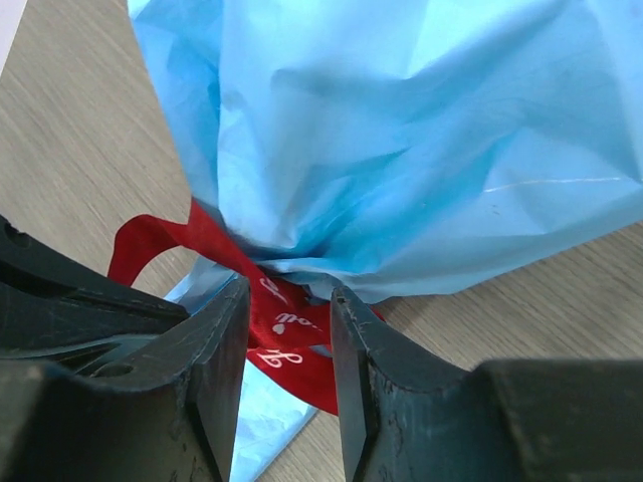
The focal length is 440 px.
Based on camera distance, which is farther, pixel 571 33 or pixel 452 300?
pixel 452 300

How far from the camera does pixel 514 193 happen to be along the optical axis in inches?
4.98

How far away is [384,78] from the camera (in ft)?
0.400

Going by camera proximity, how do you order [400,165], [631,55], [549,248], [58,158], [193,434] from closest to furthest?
[193,434] → [631,55] → [549,248] → [400,165] → [58,158]

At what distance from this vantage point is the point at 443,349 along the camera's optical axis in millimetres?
211

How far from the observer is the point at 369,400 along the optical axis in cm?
7.1

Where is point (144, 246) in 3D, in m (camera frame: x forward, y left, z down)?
(0.218, 0.091, 0.003)

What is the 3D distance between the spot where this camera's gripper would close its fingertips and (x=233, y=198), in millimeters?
52

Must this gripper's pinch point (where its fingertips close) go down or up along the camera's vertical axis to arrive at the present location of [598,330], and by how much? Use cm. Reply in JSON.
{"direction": "down", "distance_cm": 1.9}

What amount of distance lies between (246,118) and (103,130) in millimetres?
233

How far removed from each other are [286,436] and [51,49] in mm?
376

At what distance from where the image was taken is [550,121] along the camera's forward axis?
0.399 feet

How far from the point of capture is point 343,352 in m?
0.107

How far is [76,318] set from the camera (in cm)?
12.6

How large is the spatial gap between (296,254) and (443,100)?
8.5cm

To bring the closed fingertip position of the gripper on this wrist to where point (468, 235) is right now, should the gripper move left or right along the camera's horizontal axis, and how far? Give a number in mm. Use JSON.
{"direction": "right", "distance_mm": 56}

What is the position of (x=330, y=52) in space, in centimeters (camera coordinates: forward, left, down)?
(11.8, -0.2, -5.1)

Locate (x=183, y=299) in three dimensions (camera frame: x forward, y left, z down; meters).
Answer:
(0.221, 0.072, 0.030)

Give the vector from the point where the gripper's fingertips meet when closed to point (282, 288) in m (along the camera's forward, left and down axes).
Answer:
(0.036, 0.005, 0.003)

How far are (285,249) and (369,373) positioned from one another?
0.109 m

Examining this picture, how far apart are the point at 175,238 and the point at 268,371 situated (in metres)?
0.078

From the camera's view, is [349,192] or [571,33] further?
[349,192]

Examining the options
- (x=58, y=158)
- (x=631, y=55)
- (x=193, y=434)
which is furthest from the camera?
(x=58, y=158)

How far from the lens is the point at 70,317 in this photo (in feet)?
0.406

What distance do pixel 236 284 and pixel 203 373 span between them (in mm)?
62

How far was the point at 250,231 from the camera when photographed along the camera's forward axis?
180mm

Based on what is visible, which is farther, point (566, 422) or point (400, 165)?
point (400, 165)
